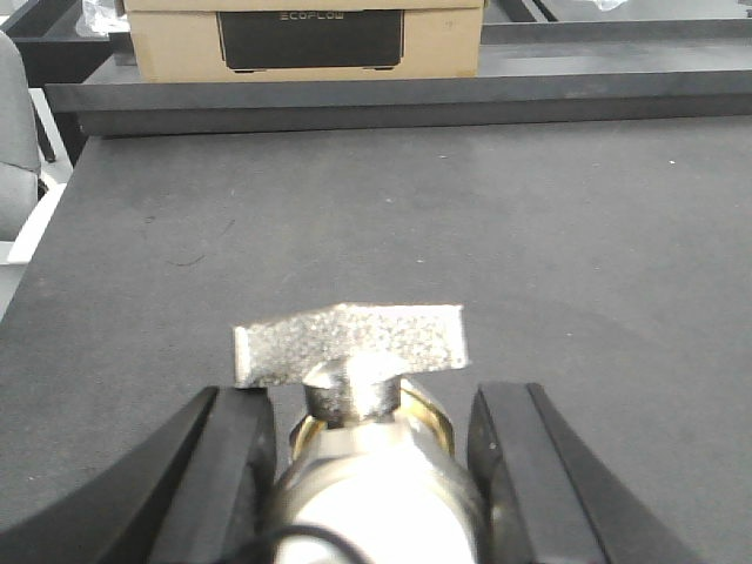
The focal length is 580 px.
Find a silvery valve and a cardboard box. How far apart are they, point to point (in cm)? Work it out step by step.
Silvery valve: at (374, 488), depth ≈ 8.7 cm
Cardboard box: at (306, 41), depth ≈ 78.6 cm
Difference in the image plane ≈ 33.6 cm
Depth difference = 78.6 − 8.7 = 69.9 cm
Total distance = √(difference in the image plane² + depth difference²) = √(33.6² + 69.9²) = 77.6 cm
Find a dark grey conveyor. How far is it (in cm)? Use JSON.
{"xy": [552, 259], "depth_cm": 65.7}
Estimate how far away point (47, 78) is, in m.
1.112
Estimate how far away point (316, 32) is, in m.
0.780
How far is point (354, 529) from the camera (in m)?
0.082
